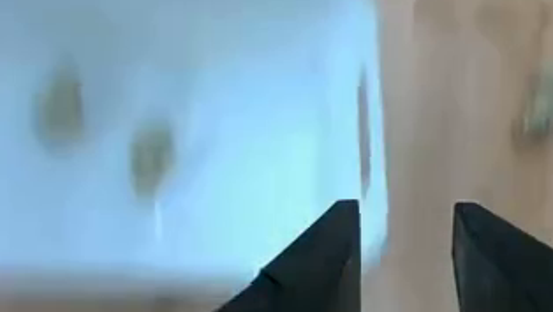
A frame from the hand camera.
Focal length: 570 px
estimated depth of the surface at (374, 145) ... 23.3 cm
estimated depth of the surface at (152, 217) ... 28.7 cm
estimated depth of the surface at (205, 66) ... 32.1 cm
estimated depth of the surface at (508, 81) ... 34.1 cm
